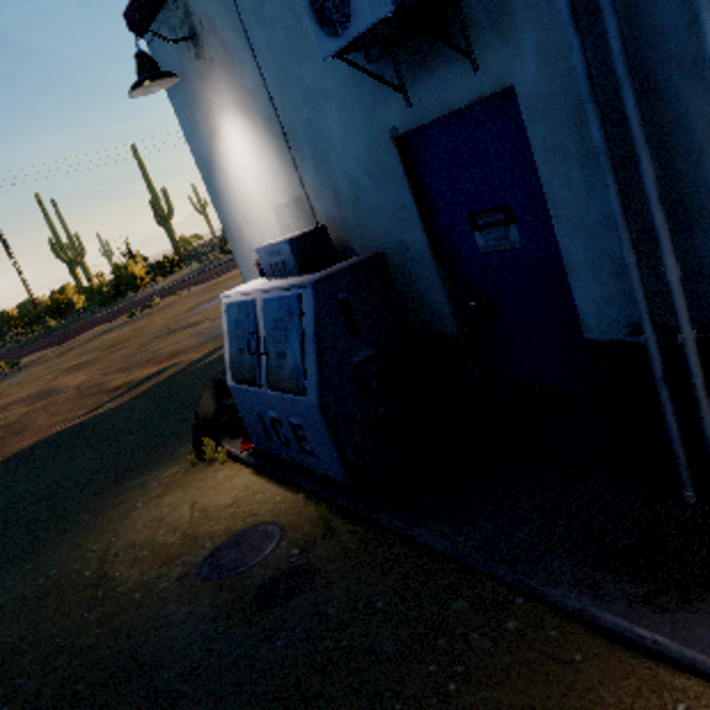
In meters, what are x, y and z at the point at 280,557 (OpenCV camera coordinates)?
(-0.51, 1.41, 4.98)

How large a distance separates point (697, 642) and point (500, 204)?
251 cm

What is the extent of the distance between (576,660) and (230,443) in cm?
515

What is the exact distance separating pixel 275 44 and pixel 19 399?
1616 cm

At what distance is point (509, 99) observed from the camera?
384cm

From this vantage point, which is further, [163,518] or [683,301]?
[163,518]

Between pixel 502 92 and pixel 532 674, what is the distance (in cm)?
284

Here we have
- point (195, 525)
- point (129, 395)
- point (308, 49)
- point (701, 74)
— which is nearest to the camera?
point (701, 74)

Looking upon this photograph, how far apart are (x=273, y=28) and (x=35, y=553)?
557 centimetres

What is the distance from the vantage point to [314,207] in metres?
5.97

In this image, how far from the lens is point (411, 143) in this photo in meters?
4.68

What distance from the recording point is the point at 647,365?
367 cm

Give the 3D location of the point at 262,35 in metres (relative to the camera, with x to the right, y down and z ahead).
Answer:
(-0.67, -2.32, 5.54)

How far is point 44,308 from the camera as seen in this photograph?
41534 mm

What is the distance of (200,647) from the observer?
4310mm

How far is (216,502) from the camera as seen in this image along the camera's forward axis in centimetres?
643

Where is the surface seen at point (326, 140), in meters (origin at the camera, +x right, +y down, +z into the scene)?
(-0.20, -1.52, 5.40)

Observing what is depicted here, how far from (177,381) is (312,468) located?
833 centimetres

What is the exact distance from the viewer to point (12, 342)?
3775 centimetres

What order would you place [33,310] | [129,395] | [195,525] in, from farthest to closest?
1. [33,310]
2. [129,395]
3. [195,525]

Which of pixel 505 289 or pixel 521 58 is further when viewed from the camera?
pixel 505 289

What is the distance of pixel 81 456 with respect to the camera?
35.3 feet

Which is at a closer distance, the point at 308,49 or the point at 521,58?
the point at 521,58
